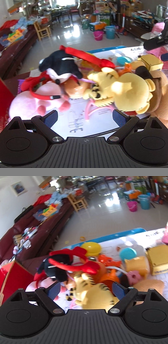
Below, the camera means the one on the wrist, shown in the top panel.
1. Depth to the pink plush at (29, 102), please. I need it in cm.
Estimated at 23.1 centimeters.
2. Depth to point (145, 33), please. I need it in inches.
Looks like 50.9 inches.
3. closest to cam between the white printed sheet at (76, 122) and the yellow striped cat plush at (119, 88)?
That's the yellow striped cat plush.
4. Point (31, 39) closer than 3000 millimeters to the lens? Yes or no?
Yes
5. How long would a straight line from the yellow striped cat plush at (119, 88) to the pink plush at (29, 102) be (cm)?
The distance is about 23.8 centimeters.
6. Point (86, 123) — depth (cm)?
That's 28.2 centimeters.
